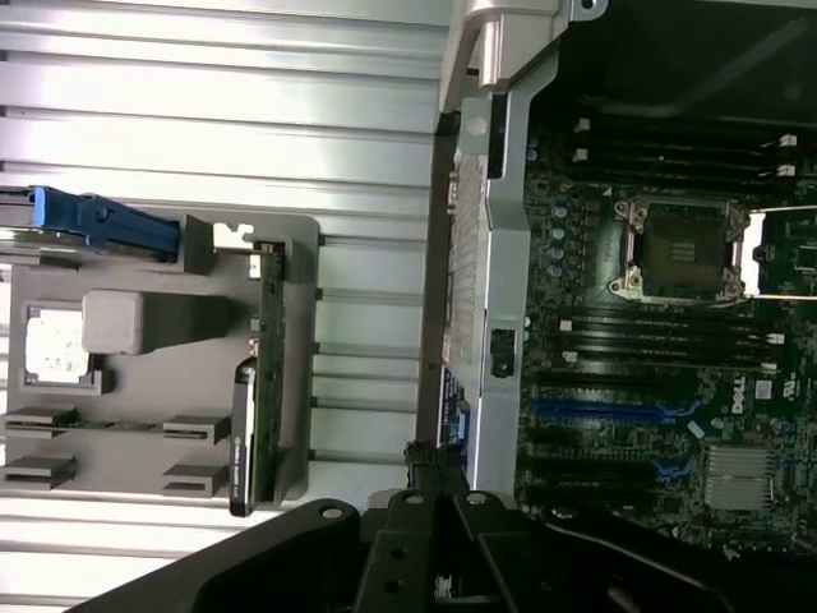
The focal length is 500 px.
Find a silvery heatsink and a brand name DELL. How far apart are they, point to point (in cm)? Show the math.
Silvery heatsink: pixel (738, 476), depth ≈ 35.1 cm
Brand name DELL: pixel (738, 399), depth ≈ 35.7 cm
Gap in the image plane ≈ 5.4 cm
Depth gap = 35.7 - 35.1 = 0.6 cm
Total distance = √(gap in the image plane² + depth gap²) = √(5.4² + 0.6²) = 5.4 cm
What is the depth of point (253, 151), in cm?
36.7
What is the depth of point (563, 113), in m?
0.345
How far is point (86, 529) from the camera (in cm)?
37.1
